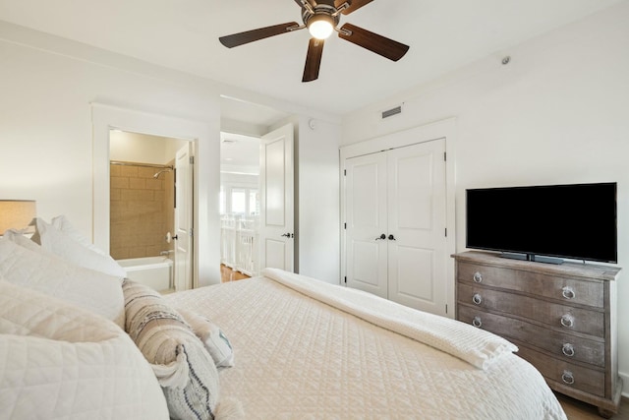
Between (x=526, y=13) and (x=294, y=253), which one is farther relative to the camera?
(x=294, y=253)

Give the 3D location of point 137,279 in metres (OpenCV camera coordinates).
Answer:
(-2.19, 0.86, 3.55)

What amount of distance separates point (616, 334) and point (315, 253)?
277 centimetres

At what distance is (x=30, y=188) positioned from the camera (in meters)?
2.15

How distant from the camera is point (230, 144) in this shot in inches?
221

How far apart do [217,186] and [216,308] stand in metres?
1.75

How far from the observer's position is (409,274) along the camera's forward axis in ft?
10.7

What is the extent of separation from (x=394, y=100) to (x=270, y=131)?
189cm

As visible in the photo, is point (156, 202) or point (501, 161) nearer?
point (501, 161)

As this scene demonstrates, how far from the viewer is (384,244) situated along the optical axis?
11.5 feet

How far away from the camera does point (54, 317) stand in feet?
1.75

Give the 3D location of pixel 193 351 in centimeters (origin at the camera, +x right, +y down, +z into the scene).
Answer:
(-32, 37, 76)

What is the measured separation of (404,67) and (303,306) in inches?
94.6

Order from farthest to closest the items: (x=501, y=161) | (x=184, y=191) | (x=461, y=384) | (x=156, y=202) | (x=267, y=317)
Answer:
(x=156, y=202), (x=184, y=191), (x=501, y=161), (x=267, y=317), (x=461, y=384)

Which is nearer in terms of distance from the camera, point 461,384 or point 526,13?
point 461,384

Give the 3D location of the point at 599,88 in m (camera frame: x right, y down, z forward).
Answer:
(2.01, -0.86, 2.03)

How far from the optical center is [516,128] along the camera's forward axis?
2.43 m

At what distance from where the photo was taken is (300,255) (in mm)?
3666

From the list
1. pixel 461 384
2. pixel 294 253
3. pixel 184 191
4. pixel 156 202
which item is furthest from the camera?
pixel 156 202

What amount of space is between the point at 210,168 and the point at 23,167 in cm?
139

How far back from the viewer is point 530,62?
7.69ft

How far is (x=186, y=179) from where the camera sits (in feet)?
10.1

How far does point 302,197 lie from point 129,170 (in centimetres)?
270
